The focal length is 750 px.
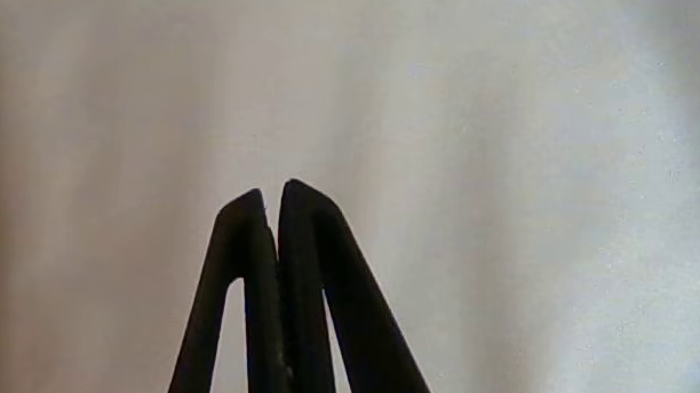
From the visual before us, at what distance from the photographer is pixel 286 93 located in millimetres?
207

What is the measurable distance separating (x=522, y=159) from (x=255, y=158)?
71 mm

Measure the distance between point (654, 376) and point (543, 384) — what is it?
29 millimetres

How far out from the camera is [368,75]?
0.211 metres

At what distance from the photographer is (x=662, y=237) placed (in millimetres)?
209

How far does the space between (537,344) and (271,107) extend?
0.305 feet

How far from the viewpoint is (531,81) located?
21.9 cm

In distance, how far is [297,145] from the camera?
0.204m

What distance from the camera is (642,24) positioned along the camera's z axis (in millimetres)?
233

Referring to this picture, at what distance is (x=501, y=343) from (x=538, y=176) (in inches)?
1.79

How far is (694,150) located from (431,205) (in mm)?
73

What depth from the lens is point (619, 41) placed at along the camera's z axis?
0.229 metres

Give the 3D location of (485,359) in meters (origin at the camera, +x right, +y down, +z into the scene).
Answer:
(0.034, 0.042, 0.196)

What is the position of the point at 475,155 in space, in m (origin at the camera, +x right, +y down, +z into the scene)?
(0.032, -0.010, 0.208)

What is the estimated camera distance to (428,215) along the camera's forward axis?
0.661 ft

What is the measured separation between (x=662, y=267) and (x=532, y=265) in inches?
1.31

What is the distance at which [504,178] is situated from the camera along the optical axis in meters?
0.207

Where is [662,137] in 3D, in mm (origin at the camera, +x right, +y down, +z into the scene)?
(82, -15, 219)
